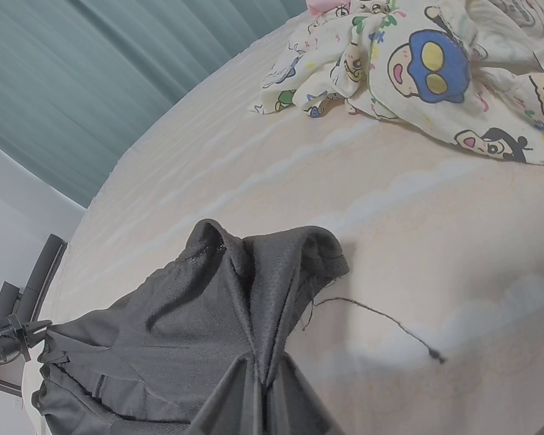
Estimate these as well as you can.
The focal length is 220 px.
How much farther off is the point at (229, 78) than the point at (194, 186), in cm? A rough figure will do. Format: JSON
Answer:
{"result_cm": 34}
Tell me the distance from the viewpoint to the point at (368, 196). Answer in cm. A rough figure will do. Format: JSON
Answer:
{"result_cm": 13}
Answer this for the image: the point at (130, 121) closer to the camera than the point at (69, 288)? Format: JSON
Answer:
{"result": false}
